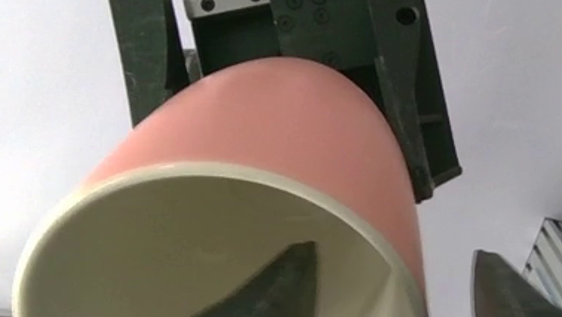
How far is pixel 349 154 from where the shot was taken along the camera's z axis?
13.3 cm

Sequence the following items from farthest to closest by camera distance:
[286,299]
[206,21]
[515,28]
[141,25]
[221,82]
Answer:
[515,28]
[206,21]
[141,25]
[221,82]
[286,299]

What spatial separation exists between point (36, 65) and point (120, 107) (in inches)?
3.88

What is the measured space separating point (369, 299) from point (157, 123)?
0.066 m

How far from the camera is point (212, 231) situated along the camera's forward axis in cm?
18.1

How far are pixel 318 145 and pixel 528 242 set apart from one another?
2.626ft

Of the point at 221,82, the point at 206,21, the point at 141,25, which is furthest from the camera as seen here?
the point at 206,21

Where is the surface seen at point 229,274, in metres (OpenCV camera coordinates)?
(-0.014, 0.032, 0.183)

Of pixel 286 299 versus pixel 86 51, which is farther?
pixel 86 51

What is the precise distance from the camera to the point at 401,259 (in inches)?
4.66

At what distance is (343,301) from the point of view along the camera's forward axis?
0.538ft

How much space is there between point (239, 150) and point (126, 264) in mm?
57

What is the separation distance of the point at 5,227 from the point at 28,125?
0.149 m

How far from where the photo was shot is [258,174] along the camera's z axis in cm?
11.3

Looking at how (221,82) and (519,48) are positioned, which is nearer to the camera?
(221,82)

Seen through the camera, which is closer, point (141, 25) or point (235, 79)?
point (235, 79)

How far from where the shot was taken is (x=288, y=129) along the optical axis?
0.433 ft

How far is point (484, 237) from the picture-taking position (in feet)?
2.780

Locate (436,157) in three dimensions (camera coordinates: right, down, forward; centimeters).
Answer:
(6.2, 0.0, 25.0)

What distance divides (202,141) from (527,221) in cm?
79.6

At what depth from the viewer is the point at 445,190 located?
82.0 centimetres

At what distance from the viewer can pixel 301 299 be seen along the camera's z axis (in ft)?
0.382

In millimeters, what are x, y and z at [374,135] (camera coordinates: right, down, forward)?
(23, -5, 154)
